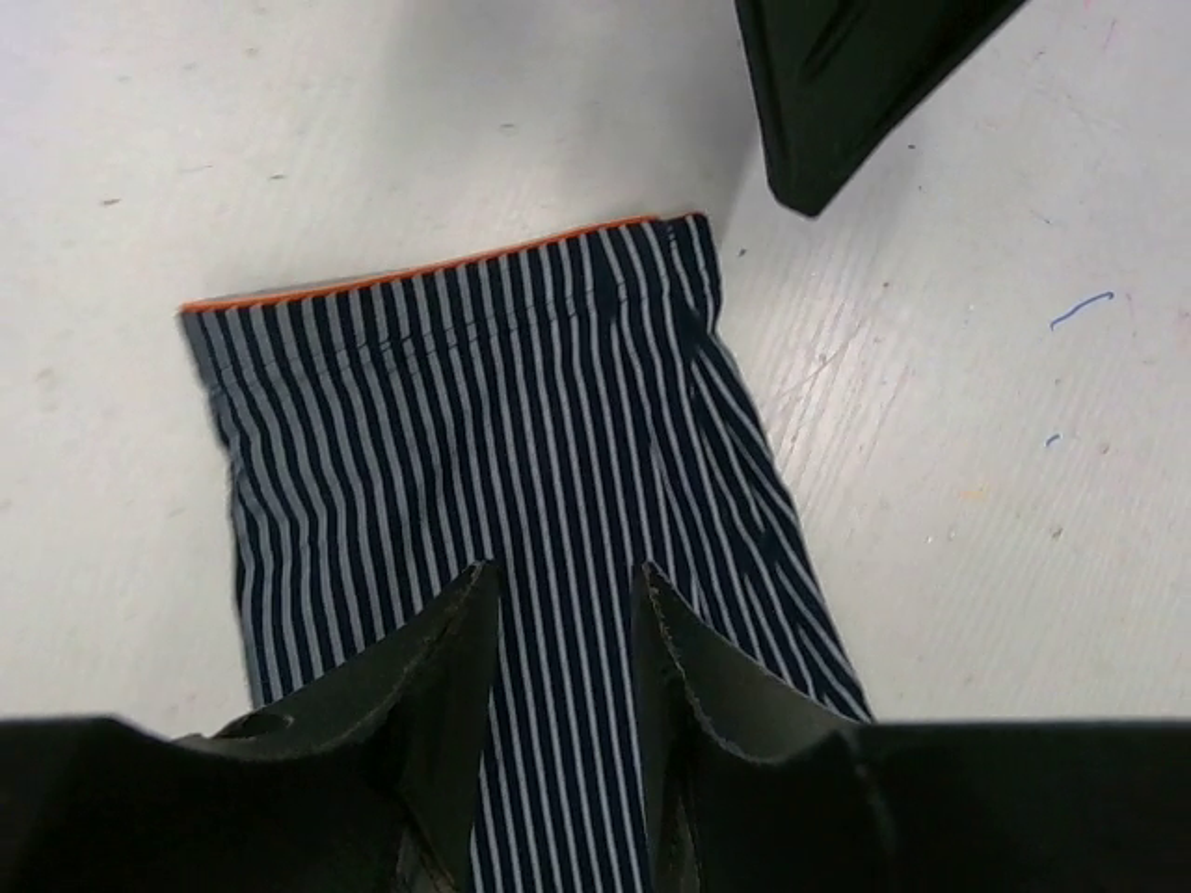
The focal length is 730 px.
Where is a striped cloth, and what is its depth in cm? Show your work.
Pixel: (535, 408)
Edges: (245, 630), (797, 525)
Apparent size = √((797 − 245)² + (630 − 525)²) = 562 px
Real size ≈ 18.1 cm
Depth = focal length × real size / apparent size = 730 × 18.1 / 562 = 23.5 cm
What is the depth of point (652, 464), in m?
0.235
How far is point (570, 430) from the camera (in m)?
0.233
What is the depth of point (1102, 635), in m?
0.247
